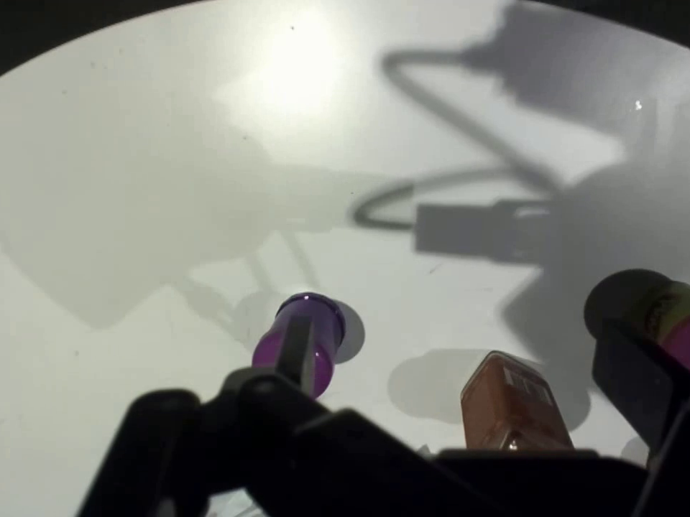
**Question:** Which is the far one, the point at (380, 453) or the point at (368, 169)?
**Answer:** The point at (368, 169).

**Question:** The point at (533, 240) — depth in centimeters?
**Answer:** Approximately 30.2 centimeters.

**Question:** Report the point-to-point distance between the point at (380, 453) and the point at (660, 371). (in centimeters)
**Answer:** Approximately 7.9 centimeters.

